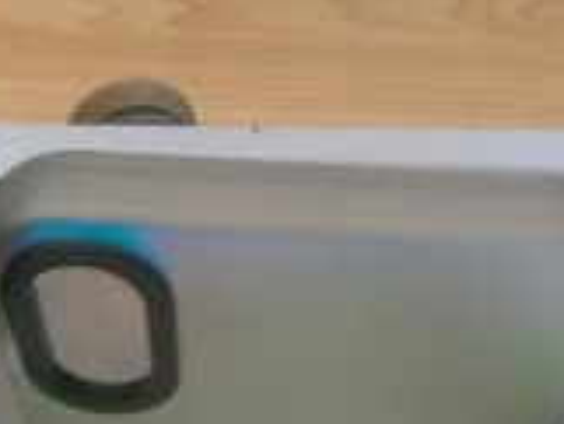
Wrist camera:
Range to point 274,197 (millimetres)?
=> about 73 millimetres
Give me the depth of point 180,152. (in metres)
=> about 0.263 metres
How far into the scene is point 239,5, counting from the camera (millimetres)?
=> about 327 millimetres
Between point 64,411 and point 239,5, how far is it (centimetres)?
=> about 26.3 centimetres
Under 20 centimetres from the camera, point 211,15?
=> nope
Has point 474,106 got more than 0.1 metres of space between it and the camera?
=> yep
